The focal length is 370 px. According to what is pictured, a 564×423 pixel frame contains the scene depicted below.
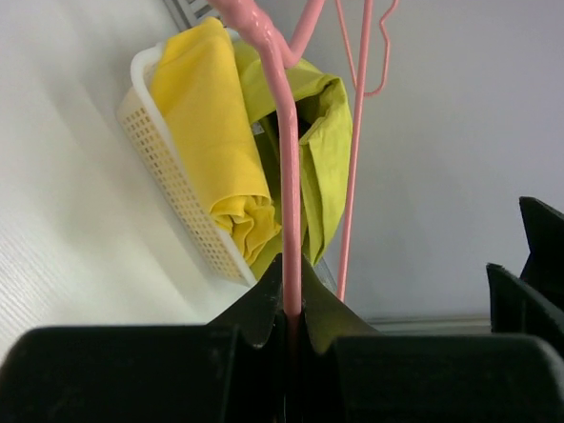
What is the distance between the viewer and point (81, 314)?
39.7 centimetres

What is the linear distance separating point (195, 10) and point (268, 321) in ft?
2.030

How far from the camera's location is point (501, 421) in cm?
2.8

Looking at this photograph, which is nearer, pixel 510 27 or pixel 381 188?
pixel 510 27

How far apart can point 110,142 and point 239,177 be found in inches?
8.61

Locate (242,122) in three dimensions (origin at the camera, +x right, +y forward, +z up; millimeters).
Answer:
(-39, 372, 89)

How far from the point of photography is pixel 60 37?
43.9cm

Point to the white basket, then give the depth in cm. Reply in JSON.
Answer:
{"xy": [165, 157], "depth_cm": 44.8}

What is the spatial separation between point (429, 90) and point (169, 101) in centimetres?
38.0

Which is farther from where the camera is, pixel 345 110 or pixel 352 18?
pixel 352 18

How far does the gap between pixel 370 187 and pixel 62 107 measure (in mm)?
488

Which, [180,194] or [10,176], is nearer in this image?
[10,176]

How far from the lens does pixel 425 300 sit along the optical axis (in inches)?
30.01

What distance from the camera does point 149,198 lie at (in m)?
0.498

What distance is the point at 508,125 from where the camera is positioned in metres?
0.540

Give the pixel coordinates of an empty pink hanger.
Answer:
[285, 177]

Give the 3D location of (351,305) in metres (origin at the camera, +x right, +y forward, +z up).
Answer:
(0.159, 0.849, -0.216)

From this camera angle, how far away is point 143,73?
0.402 meters

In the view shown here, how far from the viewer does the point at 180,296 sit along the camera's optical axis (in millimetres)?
508
